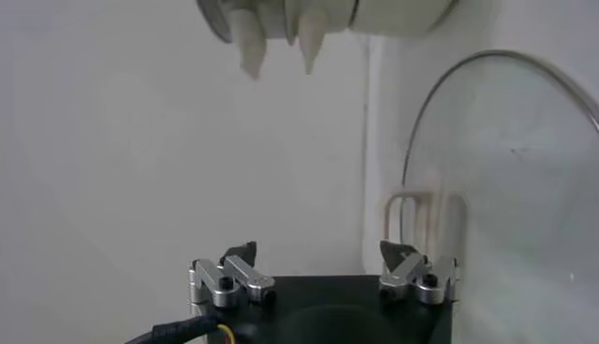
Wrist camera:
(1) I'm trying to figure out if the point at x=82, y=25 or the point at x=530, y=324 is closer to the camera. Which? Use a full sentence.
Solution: Out of the point at x=82, y=25 and the point at x=530, y=324, closest to the camera is the point at x=530, y=324.
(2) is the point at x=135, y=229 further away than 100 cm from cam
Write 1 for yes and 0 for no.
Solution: 0
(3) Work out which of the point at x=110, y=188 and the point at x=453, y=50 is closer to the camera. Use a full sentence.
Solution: Between the point at x=110, y=188 and the point at x=453, y=50, the one that comes first in depth is the point at x=453, y=50.
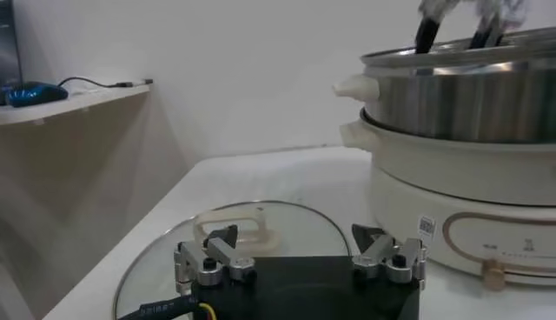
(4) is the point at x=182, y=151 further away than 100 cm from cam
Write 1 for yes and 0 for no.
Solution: 0
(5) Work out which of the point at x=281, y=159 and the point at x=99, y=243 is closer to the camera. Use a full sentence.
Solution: Between the point at x=281, y=159 and the point at x=99, y=243, the one that comes first in depth is the point at x=281, y=159.
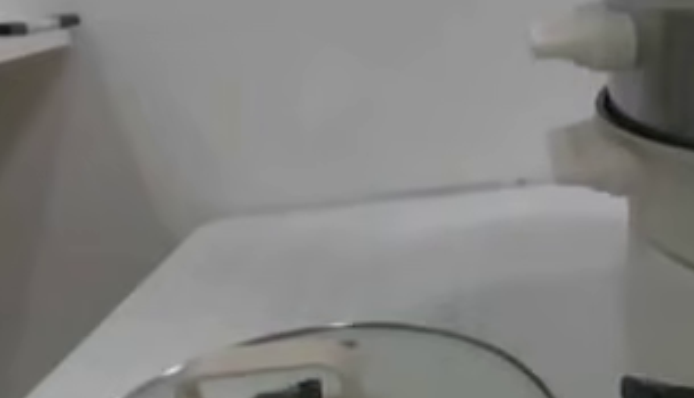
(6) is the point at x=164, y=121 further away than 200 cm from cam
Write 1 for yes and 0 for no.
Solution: 0
